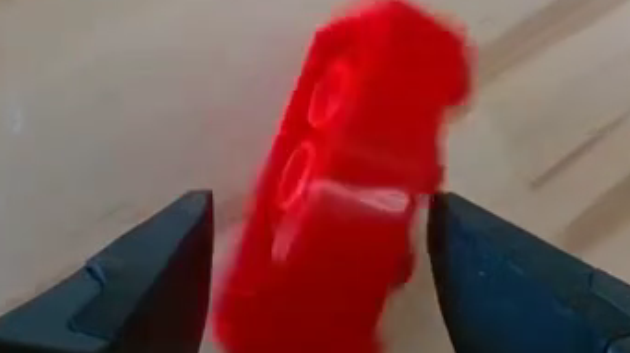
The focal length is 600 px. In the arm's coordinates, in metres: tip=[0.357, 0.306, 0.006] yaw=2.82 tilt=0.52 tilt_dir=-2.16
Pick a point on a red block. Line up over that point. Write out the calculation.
Red block: pixel (351, 176)
Going straight down, the gripper lands at: (331, 222)
Error right in the image ~ 0.000 m
Error up in the image ~ 0.009 m
Image right, in the arm's axes = (cos(yaw), sin(yaw)) = (cos(2.82), sin(2.82)) = (-0.949, 0.316)
Image up, in the arm's axes = (-sin(yaw), cos(yaw)) = (-0.316, -0.949)
Move = error right * image right + error up * image up = 0.000 * (-0.949, 0.316) + 0.009 * (-0.316, -0.949) = (-0.003, -0.009) m
New position = tip + move = (0.357, 0.306) + (-0.003, -0.009) = (0.354, 0.297) m
Distance to move = sqrt((-0.003)**2 + (-0.009)**2) = 0.009 m
Already lined up (within 0.02 m)? 0.009 < 0.02, so yes
